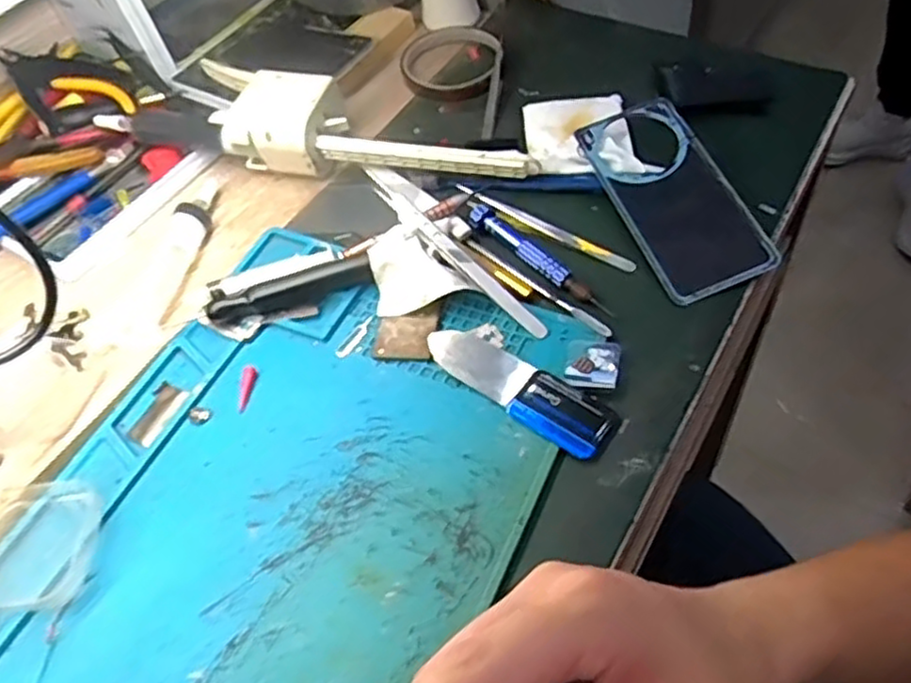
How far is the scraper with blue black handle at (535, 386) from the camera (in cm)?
41.5
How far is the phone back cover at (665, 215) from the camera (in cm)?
49.0
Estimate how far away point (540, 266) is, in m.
0.461
